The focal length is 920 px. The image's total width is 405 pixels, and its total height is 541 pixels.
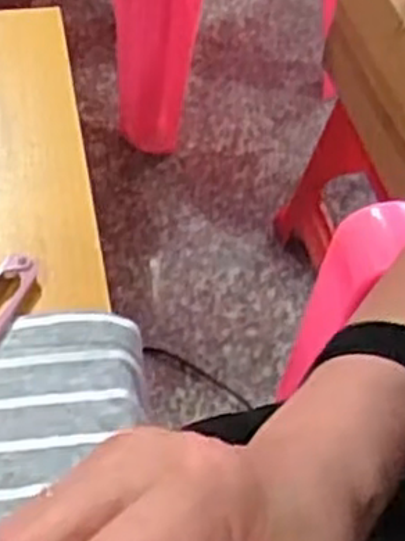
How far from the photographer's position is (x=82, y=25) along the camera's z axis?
4.517ft

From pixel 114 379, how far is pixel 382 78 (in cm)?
48.2

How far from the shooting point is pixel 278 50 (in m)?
1.395

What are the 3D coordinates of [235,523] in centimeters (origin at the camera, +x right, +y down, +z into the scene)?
(0.8, 6.9, 27.4)

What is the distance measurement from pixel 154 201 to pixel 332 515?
0.904m

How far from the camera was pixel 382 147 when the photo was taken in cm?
77.3

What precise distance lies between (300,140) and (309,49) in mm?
196

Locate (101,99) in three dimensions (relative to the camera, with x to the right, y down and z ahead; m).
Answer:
(-0.142, -0.241, 1.271)

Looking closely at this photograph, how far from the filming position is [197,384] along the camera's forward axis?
104.3 centimetres

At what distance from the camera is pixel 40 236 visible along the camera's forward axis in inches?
18.50

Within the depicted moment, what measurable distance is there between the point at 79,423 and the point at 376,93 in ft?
1.624

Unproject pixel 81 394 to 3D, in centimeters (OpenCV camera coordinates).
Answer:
(-5.4, 5.4, 41.7)

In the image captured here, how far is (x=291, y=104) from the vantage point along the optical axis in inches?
52.25

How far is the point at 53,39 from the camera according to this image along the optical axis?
0.564 meters

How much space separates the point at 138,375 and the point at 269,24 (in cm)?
111.9

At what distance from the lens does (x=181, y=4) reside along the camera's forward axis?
1.082 meters

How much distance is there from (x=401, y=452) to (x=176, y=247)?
0.814 m

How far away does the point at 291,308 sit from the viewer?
1.118m
